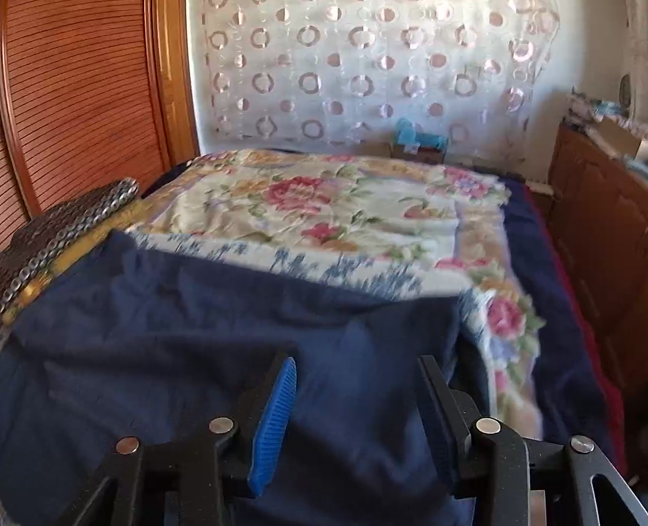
Give me the depth of the spot at pixel (575, 134).
a: 1.2 ft
b: 2.9 ft
c: 4.6 ft
d: 1.8 ft
c
At what distance from the camera does the spot at pixel (613, 157) appear?
a: 3.5 ft
b: 2.2 ft
a
Say which is nearer to the lens: the spot at pixel (449, 6) or the spot at pixel (483, 446).
a: the spot at pixel (449, 6)
b: the spot at pixel (483, 446)
b
I need to know which is nearer the camera, the spot at pixel (613, 325) or the spot at pixel (373, 20).
a: the spot at pixel (613, 325)
b: the spot at pixel (373, 20)
a
Camera-to-spot at pixel (547, 102) range?
a: 5.0 ft
b: 9.1 ft
a
Any idea how far the spot at pixel (483, 446) is from the spot at pixel (373, 20)?
a: 7.0 ft
b: 11.2 ft
c: 4.4 ft
a
